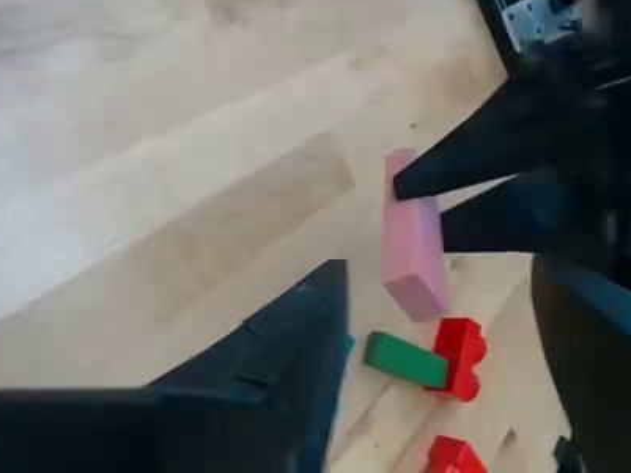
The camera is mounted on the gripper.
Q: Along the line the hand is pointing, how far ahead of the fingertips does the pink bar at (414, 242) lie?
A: 69 millimeters
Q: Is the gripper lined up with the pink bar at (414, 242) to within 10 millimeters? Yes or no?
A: No
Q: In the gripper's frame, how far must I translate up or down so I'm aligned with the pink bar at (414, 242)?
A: Down 23 millimeters
